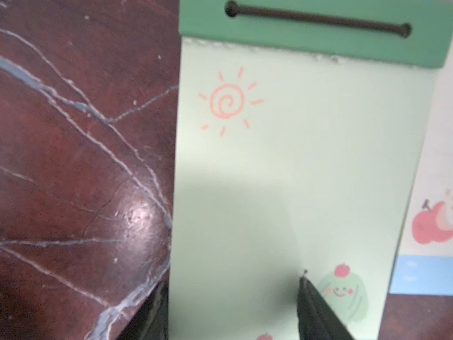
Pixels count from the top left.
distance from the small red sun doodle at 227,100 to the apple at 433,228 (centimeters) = 10
